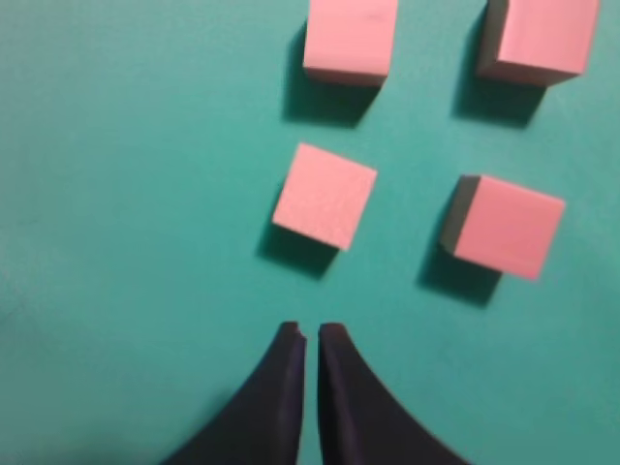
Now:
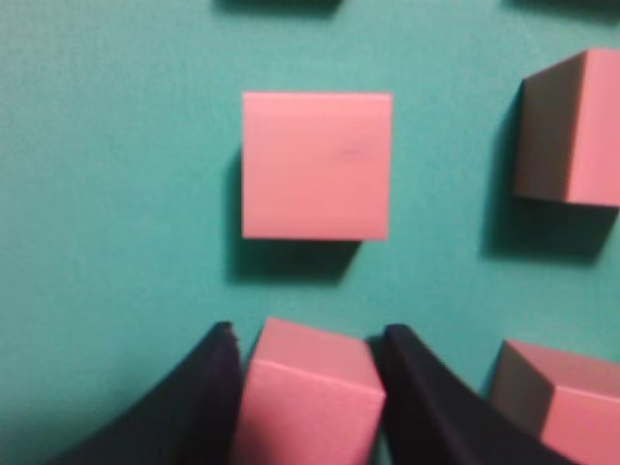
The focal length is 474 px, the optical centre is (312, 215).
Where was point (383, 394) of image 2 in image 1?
[378, 175]
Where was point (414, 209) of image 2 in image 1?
[412, 83]
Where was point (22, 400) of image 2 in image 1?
[142, 188]
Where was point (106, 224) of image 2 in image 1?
[209, 75]
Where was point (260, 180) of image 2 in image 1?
[318, 33]
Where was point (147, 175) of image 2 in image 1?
[239, 45]
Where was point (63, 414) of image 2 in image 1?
[168, 200]
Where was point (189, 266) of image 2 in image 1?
[260, 109]
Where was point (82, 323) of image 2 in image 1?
[187, 140]
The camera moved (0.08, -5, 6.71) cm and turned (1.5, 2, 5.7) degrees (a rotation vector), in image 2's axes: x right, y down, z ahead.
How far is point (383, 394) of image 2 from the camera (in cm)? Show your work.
In image 1: (378, 175)
Lens distortion: small
Corrected for the turn = (378, 175) rotated by (-1.5, -2, -5.7) degrees = (357, 182)
Parallax in y = 182 - 394 = -212 px
Pixels from centre = 182 - 215 = -33 px
Depth = (focal length · move down - pixels from centre · move ahead) / parallax = (474 · (-5) - (-33) · 6.71) / (-212) = (-2370 - (-221.43)) / (-212) = -2148.57 / (-212) = 10.1 cm
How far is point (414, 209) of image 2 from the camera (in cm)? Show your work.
In image 1: (412, 83)
Lens distortion: small
Corrected for the turn = (412, 83) rotated by (-1.5, -2, -5.7) degrees = (381, 89)
Parallax in y = 89 - 209 = -120 px
Pixels from centre = 89 - 215 = -126 px
Depth = (focal length · move down - pixels from centre · move ahead) / parallax = (474 · (-5) - (-126) · 6.71) / (-120) = (-2370 - (-845.46)) / (-120) = -1524.54 / (-120) = 12.7 cm
